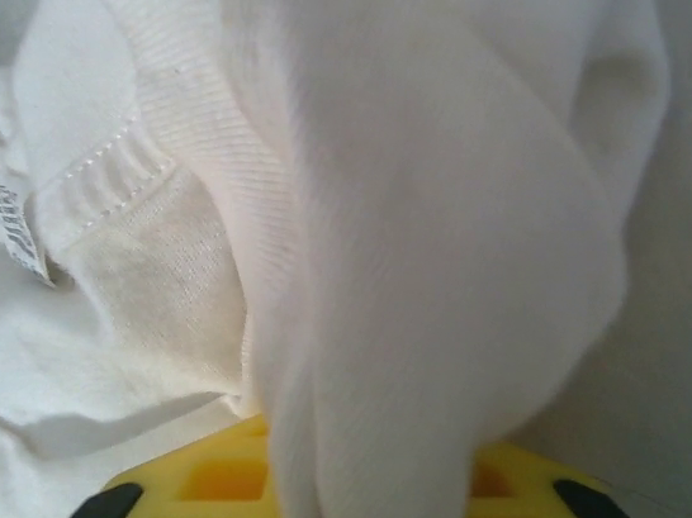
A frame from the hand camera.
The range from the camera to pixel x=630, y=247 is 6.9 cm.
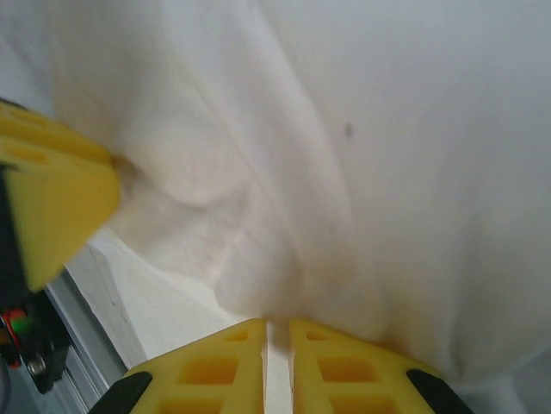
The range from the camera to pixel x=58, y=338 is 21.7 cm.
